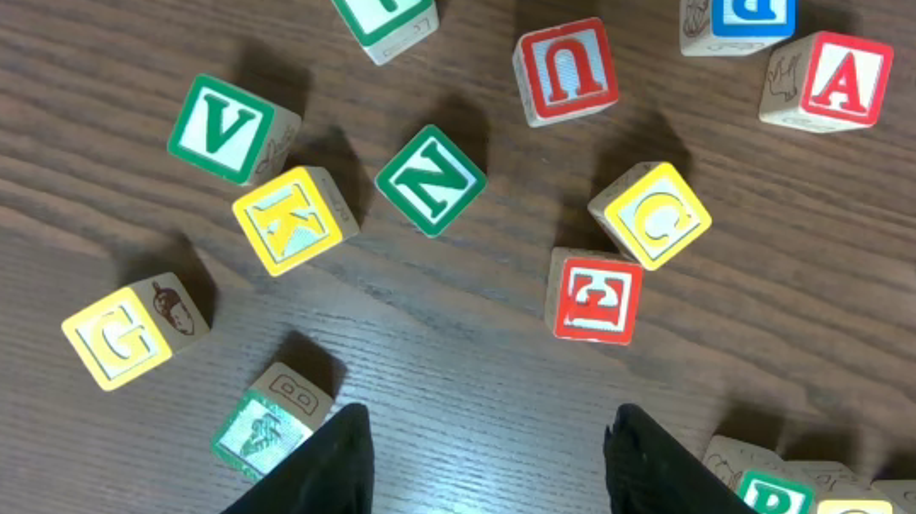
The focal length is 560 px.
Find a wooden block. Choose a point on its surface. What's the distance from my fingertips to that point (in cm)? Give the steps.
Where the fingertips would meet: pixel (480, 436), depth ≈ 9.5 cm
Wooden block: pixel (562, 63), depth ≈ 19.1 cm
Ahead = object depth − fingertip depth = 19.1 − 9.5 = 9.6 cm
Right of the fingertips ≈ 2.7 cm
Down from the fingertips ≈ -9.5 cm
Total distance = √(ahead² + right² + down²) = √(9.6² + 2.7² + (-9.5)²) = 13.8 cm
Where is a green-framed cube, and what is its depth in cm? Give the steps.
Pixel: (431, 181)
Edge pixels: (401, 152), (461, 212)
Apparent size = √((461 − 401)² + (212 − 152)²) = 85 px
Real size ≈ 3.0 cm
Depth = focal length × real size ÷ apparent size = 560 × 3.0 ÷ 85 = 19.8 cm
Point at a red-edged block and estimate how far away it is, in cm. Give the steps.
Pixel: (593, 293)
Edge pixels: (588, 341), (599, 254)
Apparent size = √((599 − 588)² + (341 − 254)²) = 88 px
Real size ≈ 3.2 cm
Depth = focal length × real size ÷ apparent size = 560 × 3.2 ÷ 88 = 20.4 cm
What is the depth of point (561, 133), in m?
0.223
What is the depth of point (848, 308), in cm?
23.5
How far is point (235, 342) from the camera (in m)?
0.229
